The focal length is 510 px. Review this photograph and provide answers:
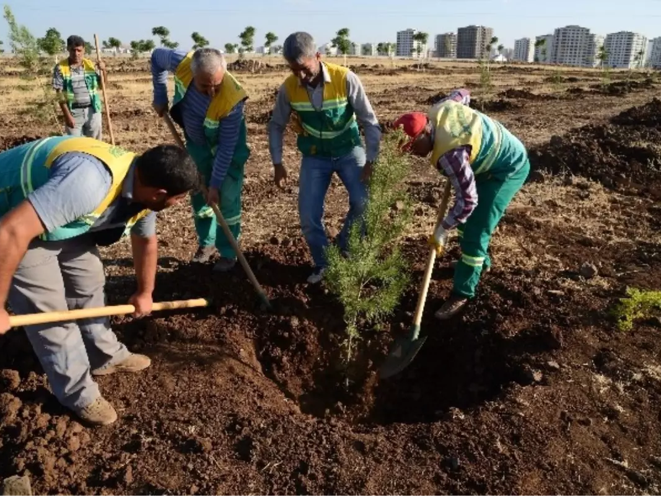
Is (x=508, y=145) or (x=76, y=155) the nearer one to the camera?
(x=76, y=155)

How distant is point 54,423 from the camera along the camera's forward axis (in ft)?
9.61

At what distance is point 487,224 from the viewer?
396 centimetres

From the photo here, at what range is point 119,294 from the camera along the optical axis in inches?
179

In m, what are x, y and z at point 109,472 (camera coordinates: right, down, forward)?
(-1.14, 1.16, 2.66)

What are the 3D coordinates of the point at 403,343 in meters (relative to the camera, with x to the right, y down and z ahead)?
(0.54, 0.71, 3.81)

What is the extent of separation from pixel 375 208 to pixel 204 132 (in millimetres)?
1805

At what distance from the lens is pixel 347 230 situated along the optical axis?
14.8 feet

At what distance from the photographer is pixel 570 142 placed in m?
8.69

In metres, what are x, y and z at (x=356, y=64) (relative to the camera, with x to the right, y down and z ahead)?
(2.26, -15.95, 44.49)

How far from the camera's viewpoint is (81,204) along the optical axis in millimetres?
2306

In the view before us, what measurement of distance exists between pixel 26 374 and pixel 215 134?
2.26 metres

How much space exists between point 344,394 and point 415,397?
556mm

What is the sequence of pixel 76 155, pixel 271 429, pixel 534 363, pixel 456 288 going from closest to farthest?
pixel 76 155 → pixel 271 429 → pixel 534 363 → pixel 456 288

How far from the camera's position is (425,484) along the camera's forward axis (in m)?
2.62

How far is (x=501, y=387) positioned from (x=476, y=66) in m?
48.4

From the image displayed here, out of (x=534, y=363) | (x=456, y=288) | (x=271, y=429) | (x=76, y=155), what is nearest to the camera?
(x=76, y=155)

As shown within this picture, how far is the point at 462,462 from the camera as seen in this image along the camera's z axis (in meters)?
2.75

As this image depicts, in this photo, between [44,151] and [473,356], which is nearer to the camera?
[44,151]

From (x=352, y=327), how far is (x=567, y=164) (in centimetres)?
593

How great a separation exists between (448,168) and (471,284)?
119cm

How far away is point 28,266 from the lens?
261 cm

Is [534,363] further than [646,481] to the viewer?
Yes
